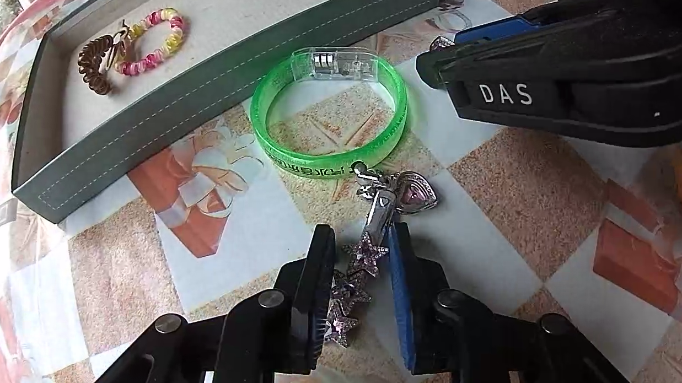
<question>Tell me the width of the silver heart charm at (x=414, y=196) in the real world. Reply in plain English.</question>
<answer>I'd estimate 0.6 inches.</answer>
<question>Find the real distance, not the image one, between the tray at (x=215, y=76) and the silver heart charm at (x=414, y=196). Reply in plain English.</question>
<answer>That's roughly 4.2 inches.</answer>
